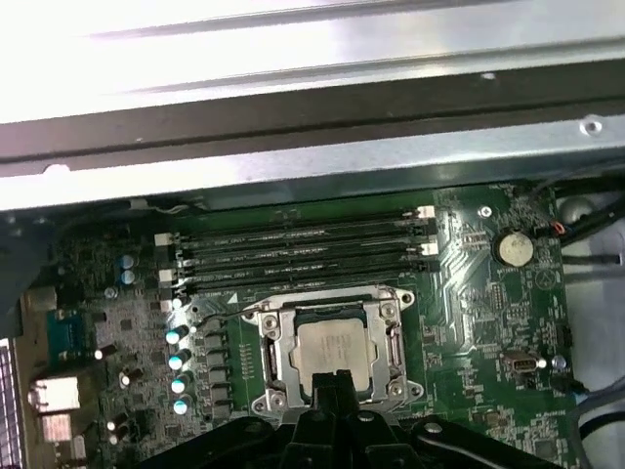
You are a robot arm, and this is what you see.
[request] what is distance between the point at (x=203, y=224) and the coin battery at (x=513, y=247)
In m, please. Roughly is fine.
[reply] About 0.18 m
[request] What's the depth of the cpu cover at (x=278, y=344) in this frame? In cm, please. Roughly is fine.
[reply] About 22 cm
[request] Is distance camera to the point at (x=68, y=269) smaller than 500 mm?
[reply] Yes
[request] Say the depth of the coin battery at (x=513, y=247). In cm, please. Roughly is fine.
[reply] About 22 cm
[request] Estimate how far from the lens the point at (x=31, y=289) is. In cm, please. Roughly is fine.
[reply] About 21 cm
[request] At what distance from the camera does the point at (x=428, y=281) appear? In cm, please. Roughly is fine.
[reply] About 23 cm
